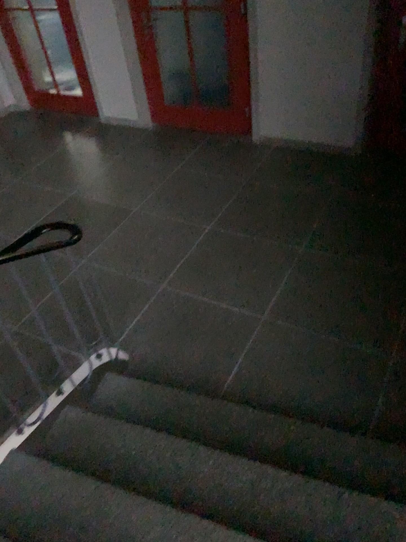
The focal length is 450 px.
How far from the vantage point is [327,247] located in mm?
3086

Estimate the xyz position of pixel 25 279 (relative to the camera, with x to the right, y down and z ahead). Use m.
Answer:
(-1.24, 0.10, 3.15)

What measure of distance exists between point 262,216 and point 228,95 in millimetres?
1457

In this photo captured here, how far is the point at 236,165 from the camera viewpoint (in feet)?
13.2

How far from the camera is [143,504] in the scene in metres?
1.55

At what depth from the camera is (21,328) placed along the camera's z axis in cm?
281

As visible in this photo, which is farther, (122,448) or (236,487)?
(122,448)

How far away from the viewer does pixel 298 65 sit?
3.66 meters

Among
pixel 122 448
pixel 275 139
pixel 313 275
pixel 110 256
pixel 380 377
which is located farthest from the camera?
pixel 275 139

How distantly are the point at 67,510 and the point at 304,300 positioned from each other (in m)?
1.74

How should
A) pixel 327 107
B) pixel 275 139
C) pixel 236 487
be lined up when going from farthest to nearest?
pixel 275 139, pixel 327 107, pixel 236 487

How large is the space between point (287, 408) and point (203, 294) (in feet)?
3.11

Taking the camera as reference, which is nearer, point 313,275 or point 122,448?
point 122,448

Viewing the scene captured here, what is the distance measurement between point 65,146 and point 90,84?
736 millimetres

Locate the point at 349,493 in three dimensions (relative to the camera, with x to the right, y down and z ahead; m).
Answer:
(0.54, 0.84, 1.66)

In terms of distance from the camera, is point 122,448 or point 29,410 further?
point 29,410

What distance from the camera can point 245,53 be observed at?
12.7 ft

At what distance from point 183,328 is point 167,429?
0.75m

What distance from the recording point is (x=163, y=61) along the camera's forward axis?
14.4ft

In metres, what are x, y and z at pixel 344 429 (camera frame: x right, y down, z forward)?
(0.65, 0.75, 2.06)

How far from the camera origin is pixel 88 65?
468 centimetres

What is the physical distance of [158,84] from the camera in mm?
4531

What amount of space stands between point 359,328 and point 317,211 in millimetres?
1138
